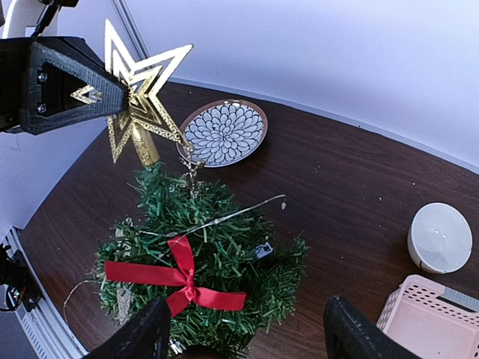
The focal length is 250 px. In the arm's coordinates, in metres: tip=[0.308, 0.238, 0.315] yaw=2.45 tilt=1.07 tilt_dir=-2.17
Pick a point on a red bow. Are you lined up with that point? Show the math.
Red bow: pixel (120, 272)
Spot straight below the gripper: (284, 333)
Offset right in the picture ≈ -0.076 m
Offset up in the picture ≈ 0.023 m
Picture right, in the arm's axes = (cos(yaw), sin(yaw)) = (cos(2.45), sin(2.45)) = (-0.770, 0.638)
Picture up, in the arm's axes = (-sin(yaw), cos(yaw)) = (-0.638, -0.770)
Move = offset right × picture right + offset up × picture up = -0.076 × (-0.770, 0.638) + 0.023 × (-0.638, -0.770) = (0.044, -0.066) m
New position = tip + move = (0.308, 0.238) + (0.044, -0.066) = (0.352, 0.172) m
Length of the move = √(0.044² + (-0.066)²) = 0.079 m
Lined up (within 0.02 m)? 0.079 ≥ 0.02, so no
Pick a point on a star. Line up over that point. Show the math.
Star: pixel (145, 116)
Spot straight below the gripper: (284, 333)
Offset right in the picture ≈ -0.053 m
Offset up in the picture ≈ 0.100 m
Picture right, in the arm's axes = (cos(yaw), sin(yaw)) = (cos(2.45), sin(2.45)) = (-0.770, 0.638)
Picture up, in the arm's axes = (-sin(yaw), cos(yaw)) = (-0.638, -0.770)
Move = offset right × picture right + offset up × picture up = -0.053 × (-0.770, 0.638) + 0.100 × (-0.638, -0.770) = (-0.023, -0.111) m
New position = tip + move = (0.308, 0.238) + (-0.023, -0.111) = (0.285, 0.127) m
Length of the move = √((-0.023)² + (-0.111)²) = 0.113 m
Lined up to begin with (within 0.02 m)? 0.113 ≥ 0.02, so no
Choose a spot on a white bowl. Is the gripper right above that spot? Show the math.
White bowl: pixel (439, 238)
Spot straight below the gripper: (284, 333)
Offset right in the picture ≈ 0.280 m
Offset up in the picture ≈ 0.102 m
Picture right, in the arm's axes = (cos(yaw), sin(yaw)) = (cos(2.45), sin(2.45)) = (-0.770, 0.638)
Picture up, in the arm's axes = (-sin(yaw), cos(yaw)) = (-0.638, -0.770)
Move = offset right × picture right + offset up × picture up = 0.280 × (-0.770, 0.638) + 0.102 × (-0.638, -0.770) = (-0.281, 0.100) m
New position = tip + move = (0.308, 0.238) + (-0.281, 0.100) = (0.027, 0.338) m
Length of the move = √((-0.281)² + 0.100²) = 0.298 m
Lined up (within 0.02 m)? 0.298 ≥ 0.02, so no
